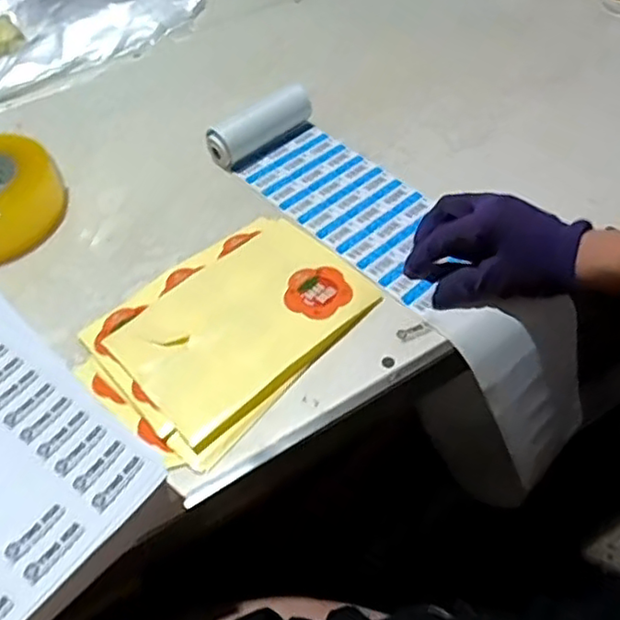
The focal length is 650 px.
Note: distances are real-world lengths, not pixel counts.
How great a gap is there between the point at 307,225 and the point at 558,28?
0.48m

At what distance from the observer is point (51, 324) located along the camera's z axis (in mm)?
549

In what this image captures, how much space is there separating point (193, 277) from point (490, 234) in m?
0.25

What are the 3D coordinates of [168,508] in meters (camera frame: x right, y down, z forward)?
(-0.091, 0.126, 0.445)

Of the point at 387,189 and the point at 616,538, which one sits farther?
the point at 616,538

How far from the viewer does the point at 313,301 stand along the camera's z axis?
524mm

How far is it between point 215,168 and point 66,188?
0.15 metres

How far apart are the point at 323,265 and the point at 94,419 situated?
0.21m

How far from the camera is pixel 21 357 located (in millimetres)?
485

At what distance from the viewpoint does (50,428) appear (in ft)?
1.47

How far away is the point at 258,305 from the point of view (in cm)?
52.1

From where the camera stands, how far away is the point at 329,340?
0.50 metres

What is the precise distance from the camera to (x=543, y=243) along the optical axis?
19.05 inches

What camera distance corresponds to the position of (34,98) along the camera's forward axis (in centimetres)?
76.3

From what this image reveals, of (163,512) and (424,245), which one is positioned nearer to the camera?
(163,512)

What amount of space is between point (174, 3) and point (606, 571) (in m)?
0.93

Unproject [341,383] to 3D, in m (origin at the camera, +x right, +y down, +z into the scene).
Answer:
(0.024, 0.052, 0.489)

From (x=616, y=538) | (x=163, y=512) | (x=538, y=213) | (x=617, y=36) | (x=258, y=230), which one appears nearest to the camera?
(x=163, y=512)

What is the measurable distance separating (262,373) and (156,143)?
0.32m

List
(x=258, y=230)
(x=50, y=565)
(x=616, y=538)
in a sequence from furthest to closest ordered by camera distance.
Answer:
(x=616, y=538), (x=258, y=230), (x=50, y=565)

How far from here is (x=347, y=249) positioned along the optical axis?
571mm

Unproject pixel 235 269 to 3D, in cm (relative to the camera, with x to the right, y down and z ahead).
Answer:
(-6.3, -3.5, 55.1)
